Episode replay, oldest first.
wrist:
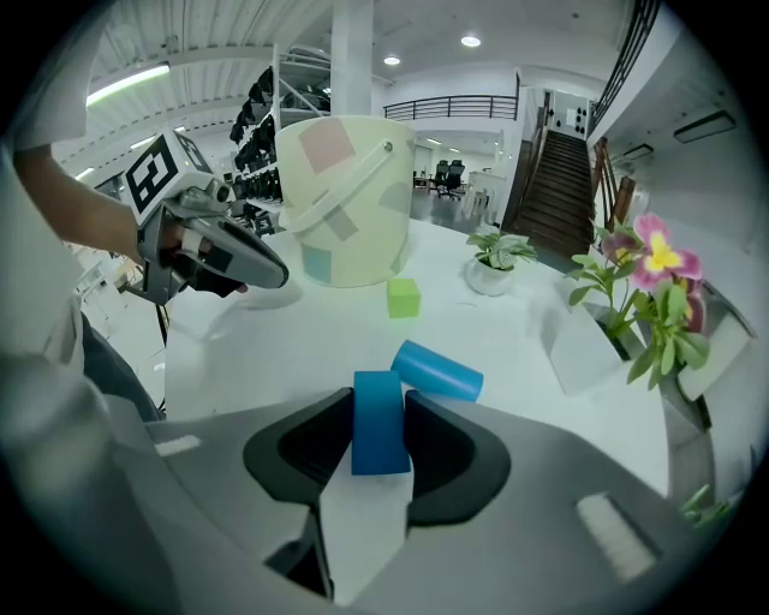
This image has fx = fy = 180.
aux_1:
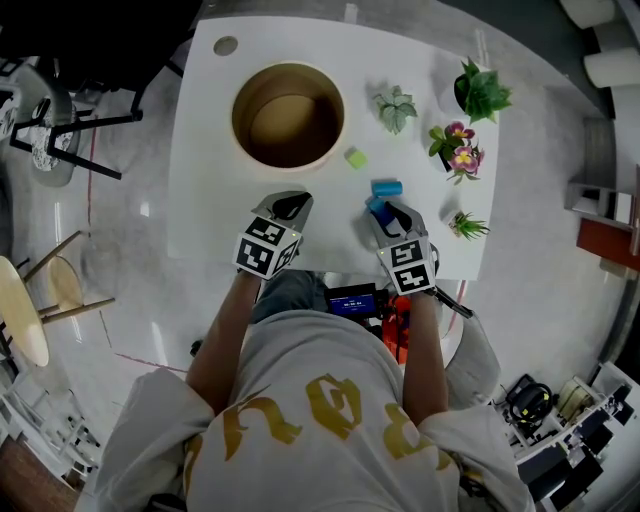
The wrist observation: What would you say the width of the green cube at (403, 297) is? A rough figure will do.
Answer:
30 mm
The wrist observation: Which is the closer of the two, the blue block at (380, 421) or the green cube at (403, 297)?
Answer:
the blue block
